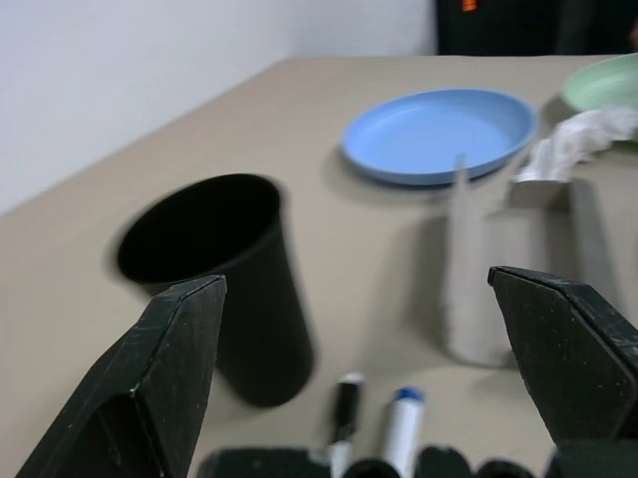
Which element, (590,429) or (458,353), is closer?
(590,429)

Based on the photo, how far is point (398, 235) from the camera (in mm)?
321

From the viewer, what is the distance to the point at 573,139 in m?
0.364

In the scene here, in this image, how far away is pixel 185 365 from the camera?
0.075 metres

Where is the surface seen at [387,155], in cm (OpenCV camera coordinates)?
(6.9, -8.7, 41.0)

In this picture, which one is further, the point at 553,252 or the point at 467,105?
the point at 467,105

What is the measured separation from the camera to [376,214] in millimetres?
347

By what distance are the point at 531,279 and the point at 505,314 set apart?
16mm

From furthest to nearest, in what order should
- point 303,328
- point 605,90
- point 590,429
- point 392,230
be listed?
point 605,90 > point 392,230 > point 303,328 > point 590,429

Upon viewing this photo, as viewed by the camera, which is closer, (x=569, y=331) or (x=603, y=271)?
(x=569, y=331)

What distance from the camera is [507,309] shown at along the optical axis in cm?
9.8

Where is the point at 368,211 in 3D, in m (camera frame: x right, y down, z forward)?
(0.042, -0.025, 0.353)

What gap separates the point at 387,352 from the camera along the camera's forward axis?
24.4 centimetres

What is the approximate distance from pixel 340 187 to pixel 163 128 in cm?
38.8

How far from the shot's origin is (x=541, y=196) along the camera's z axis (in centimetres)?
30.4

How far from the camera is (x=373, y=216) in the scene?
34.6 centimetres

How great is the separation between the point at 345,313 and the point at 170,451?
0.696 ft

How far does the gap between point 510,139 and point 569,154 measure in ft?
0.175

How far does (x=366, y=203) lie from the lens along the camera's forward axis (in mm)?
362

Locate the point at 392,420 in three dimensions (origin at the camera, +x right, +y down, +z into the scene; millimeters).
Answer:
(37, 95, 204)

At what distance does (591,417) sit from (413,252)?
9.40 inches

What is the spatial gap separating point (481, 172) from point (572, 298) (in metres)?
0.301

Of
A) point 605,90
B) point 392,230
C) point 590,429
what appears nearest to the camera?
point 590,429
